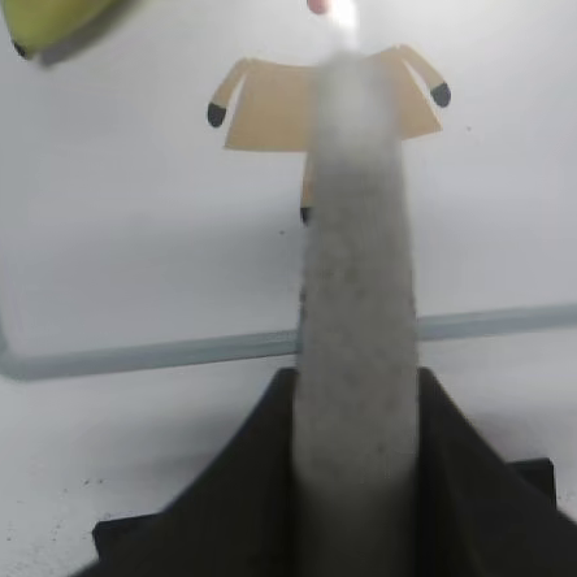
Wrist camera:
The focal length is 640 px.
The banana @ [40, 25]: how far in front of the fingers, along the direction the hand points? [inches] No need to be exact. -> Roughly 3 in ahead of the tips.
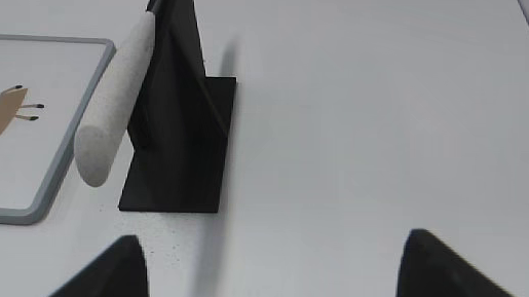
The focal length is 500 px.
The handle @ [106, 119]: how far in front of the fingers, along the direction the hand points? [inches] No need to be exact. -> Roughly 6 in ahead of the tips.
